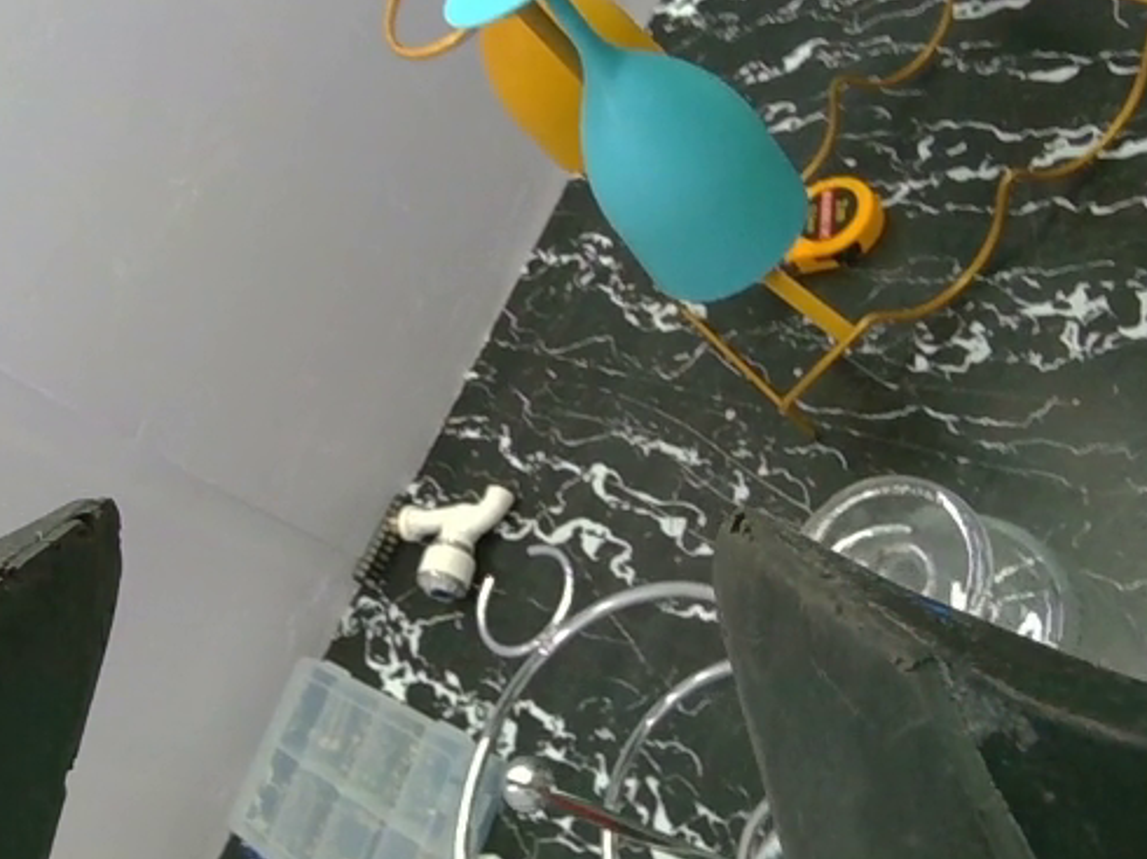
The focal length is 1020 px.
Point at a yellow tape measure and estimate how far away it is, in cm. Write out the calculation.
Position in the image: (843, 204)
Edge pixels: (825, 271), (855, 179)
Apparent span = sqrt((855 - 825)^2 + (271 - 179)^2) = 97 px
True span: about 6.0 cm
Distance = focal length * true span / apparent span = 1020 * 6.0 / 97 = 63.1 cm
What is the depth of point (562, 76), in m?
0.501
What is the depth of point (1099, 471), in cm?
48.2
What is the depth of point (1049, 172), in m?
0.566
